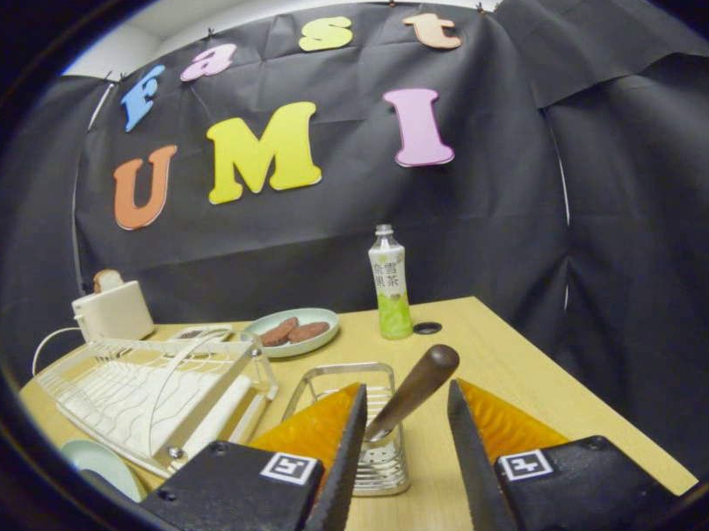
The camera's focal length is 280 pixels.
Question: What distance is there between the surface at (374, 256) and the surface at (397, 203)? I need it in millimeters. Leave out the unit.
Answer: 347

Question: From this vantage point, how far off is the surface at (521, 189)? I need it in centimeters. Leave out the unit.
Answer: 70.8

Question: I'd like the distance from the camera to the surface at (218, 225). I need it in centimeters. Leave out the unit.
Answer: 76.7

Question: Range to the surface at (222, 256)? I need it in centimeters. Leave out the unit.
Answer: 77.5

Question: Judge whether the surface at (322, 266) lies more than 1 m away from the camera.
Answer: No.

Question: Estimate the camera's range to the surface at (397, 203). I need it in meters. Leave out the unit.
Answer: 0.755

